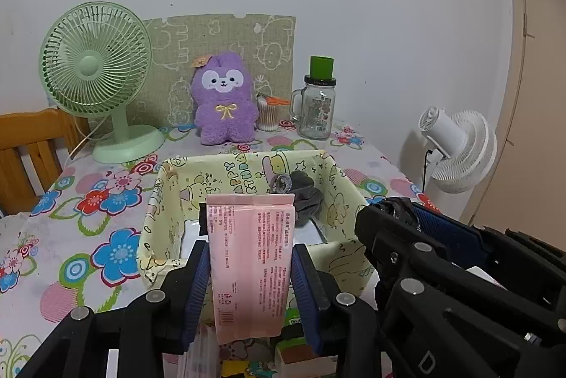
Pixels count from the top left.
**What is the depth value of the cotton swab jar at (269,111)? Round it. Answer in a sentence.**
The distance from the camera to the cotton swab jar at (269,111) is 59 cm.

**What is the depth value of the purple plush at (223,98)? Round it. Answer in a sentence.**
The distance from the camera to the purple plush at (223,98) is 52 cm.

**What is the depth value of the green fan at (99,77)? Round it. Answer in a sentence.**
The distance from the camera to the green fan at (99,77) is 36 cm.

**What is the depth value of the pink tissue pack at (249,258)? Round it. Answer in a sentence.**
The distance from the camera to the pink tissue pack at (249,258) is 11 cm.

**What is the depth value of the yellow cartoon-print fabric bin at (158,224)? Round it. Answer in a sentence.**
The distance from the camera to the yellow cartoon-print fabric bin at (158,224) is 21 cm.

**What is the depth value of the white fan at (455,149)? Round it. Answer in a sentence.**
The distance from the camera to the white fan at (455,149) is 60 cm.

